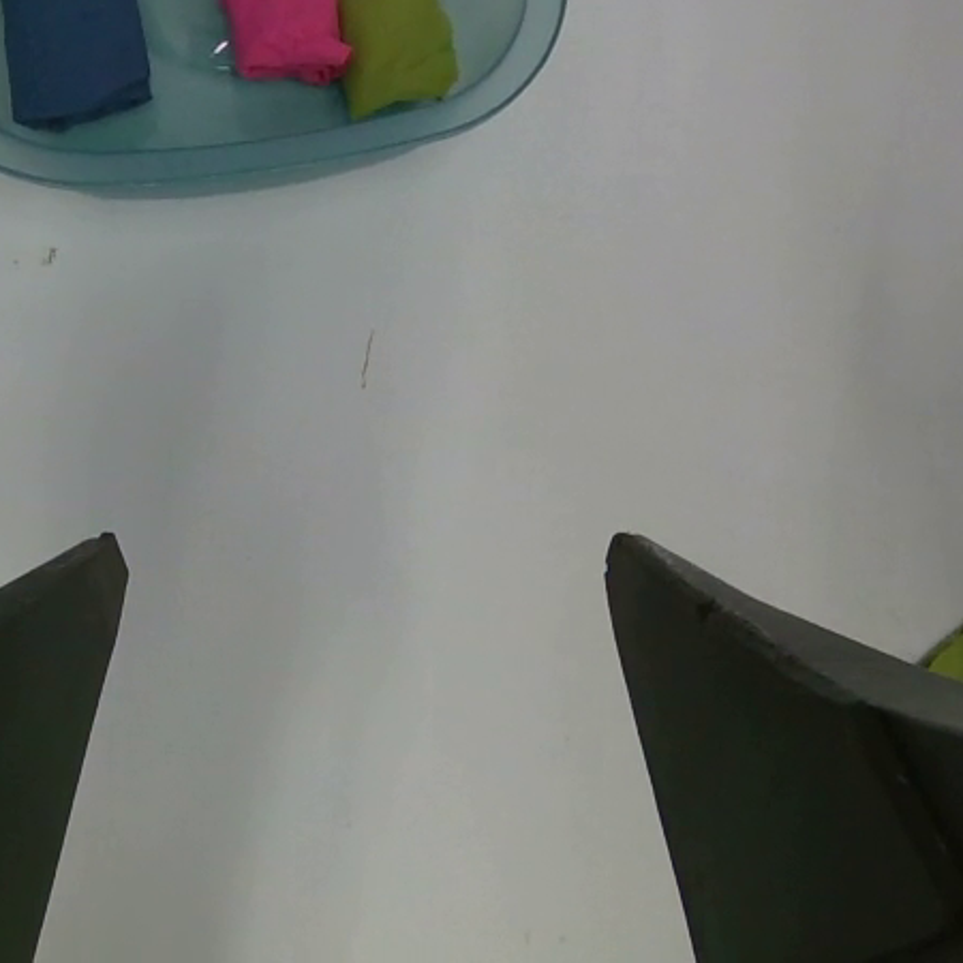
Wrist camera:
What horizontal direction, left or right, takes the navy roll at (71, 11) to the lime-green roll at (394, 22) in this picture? right
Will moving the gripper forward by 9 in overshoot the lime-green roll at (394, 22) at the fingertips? no
